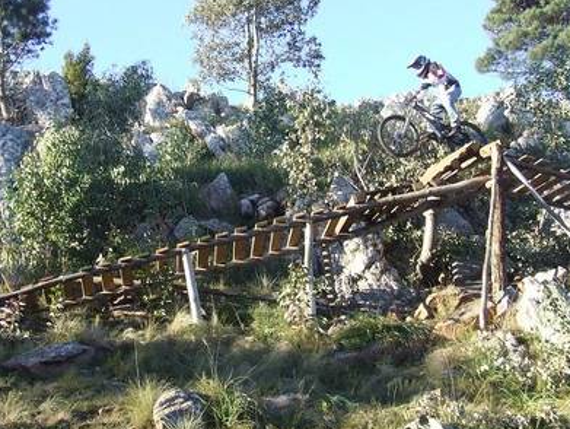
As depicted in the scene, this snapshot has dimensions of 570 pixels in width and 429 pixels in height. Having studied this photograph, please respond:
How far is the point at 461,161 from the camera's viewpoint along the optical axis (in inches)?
559

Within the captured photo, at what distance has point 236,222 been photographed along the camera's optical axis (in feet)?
62.2

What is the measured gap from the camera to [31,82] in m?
27.7

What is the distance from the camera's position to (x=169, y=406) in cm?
891

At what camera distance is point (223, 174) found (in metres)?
19.7

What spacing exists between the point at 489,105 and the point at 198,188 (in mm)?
8504

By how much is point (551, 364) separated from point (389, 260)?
6.36 metres

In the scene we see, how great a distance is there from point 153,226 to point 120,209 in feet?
2.82

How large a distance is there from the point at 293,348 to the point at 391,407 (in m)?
2.68

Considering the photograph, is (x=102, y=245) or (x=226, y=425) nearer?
(x=226, y=425)

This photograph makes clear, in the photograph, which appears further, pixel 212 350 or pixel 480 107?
pixel 480 107

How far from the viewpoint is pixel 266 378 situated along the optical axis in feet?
34.7

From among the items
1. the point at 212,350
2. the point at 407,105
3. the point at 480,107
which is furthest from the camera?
the point at 480,107

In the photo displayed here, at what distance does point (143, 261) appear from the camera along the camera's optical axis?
42.8 feet

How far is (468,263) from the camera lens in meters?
15.5

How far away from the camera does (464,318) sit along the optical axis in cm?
1251

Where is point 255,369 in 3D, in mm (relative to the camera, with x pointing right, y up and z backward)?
(-362, -1921, -10799)

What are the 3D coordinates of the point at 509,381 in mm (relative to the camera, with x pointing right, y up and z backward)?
(2482, -1848, -9756)

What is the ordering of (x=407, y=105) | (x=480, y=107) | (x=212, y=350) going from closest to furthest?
(x=212, y=350)
(x=407, y=105)
(x=480, y=107)

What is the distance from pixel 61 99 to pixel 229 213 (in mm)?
9725

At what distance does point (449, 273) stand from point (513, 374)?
553 cm

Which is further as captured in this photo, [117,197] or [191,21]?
[191,21]

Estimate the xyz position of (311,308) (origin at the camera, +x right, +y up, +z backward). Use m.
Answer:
(0.38, -1.36, -12.68)
